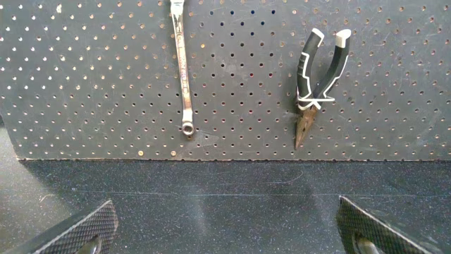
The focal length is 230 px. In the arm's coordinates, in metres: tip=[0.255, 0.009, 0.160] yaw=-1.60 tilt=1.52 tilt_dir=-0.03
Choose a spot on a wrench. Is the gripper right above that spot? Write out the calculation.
Wrench: at (182, 70)
Spot straight below the gripper: below the picture
Error right in the picture ≈ -0.066 m
Error up in the picture ≈ 0.236 m
Picture right, in the arm's axes = (cos(yaw), sin(yaw)) = (cos(-1.60), sin(-1.60)) = (-0.029, -1.000)
Picture up, in the arm's axes = (-sin(yaw), cos(yaw)) = (1.000, -0.029)
Move = error right * picture right + error up * picture up = -0.066 * (-0.029, -1.000) + 0.236 * (1.000, -0.029) = (0.238, 0.059) m
Goal = tip + move = (0.255, 0.009) + (0.238, 0.059) = (0.493, 0.068) m
Distance to move = sqrt(0.238^2 + 0.059^2) = 0.245 m
Lined up (within 0.02 m)? 0.245 >= 0.02, so no
